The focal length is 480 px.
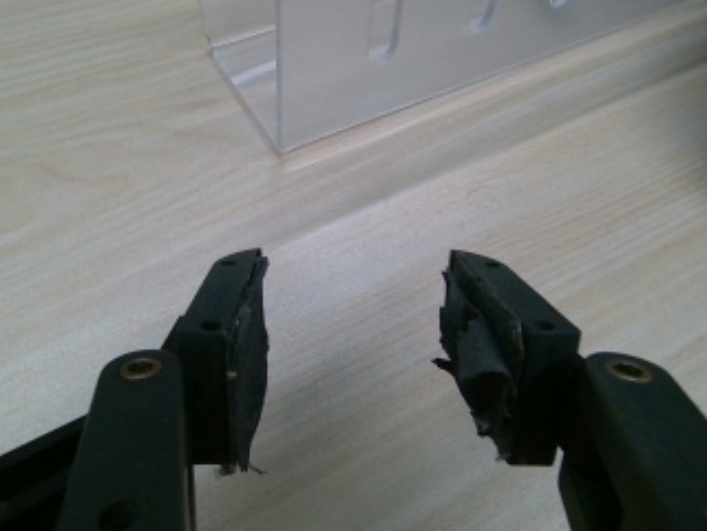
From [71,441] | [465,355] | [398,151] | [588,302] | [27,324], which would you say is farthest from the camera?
[398,151]

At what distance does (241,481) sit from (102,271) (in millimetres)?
75

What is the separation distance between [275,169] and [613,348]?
4.82 inches

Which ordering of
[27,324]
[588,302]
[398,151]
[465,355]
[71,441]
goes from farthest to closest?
[398,151], [588,302], [27,324], [465,355], [71,441]

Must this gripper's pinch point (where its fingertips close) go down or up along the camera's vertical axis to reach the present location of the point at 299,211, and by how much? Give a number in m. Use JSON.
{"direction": "up", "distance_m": 0.026}

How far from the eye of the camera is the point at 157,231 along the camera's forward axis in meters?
0.150

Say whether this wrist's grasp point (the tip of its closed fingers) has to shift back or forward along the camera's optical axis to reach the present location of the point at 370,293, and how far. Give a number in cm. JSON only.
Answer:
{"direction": "forward", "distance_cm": 3.5}

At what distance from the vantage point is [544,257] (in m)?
0.163

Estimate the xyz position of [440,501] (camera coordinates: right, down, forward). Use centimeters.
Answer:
(2.2, 5.9, 12.2)

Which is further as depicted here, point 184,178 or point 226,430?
point 184,178

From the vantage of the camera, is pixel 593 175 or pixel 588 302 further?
pixel 593 175

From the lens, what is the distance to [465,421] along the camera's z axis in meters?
0.133

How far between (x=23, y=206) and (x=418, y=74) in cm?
14.3

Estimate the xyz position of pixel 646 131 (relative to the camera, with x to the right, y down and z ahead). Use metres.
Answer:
(0.116, -0.053, 0.200)

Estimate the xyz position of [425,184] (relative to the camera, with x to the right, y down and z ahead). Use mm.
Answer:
(25, -29, 173)

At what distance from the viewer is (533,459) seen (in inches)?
3.18

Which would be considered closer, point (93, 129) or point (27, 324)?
point (27, 324)

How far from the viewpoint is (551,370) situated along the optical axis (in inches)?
2.94

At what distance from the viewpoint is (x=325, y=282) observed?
0.488ft

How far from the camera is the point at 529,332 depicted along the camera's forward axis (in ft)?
0.242

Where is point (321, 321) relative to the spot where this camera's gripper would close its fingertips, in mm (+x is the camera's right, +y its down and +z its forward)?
(-10, 9, 28)

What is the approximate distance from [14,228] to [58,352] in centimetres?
4.7

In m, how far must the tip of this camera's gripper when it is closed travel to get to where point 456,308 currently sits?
0.025

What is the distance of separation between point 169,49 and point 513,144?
5.68 inches

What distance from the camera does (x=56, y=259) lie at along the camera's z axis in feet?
0.462

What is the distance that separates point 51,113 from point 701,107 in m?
0.261

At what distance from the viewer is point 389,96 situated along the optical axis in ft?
0.576
